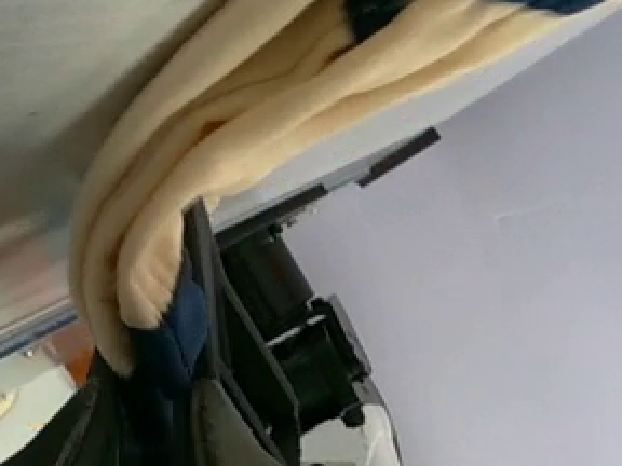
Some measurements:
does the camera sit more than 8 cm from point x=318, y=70 yes
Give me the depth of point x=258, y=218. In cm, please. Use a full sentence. Point x=258, y=218 sits 56 cm from the camera.
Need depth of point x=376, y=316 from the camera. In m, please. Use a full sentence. Looking through the camera, point x=376, y=316 is about 0.91 m away.
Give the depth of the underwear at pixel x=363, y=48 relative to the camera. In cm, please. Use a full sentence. The z-distance from the camera to the underwear at pixel x=363, y=48 is 11 cm.
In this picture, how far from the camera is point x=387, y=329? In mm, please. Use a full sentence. From the viewpoint of this photo, point x=387, y=329 is 909 mm away.
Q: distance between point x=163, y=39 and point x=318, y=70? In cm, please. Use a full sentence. The distance from point x=163, y=39 to point x=318, y=70 is 2 cm.
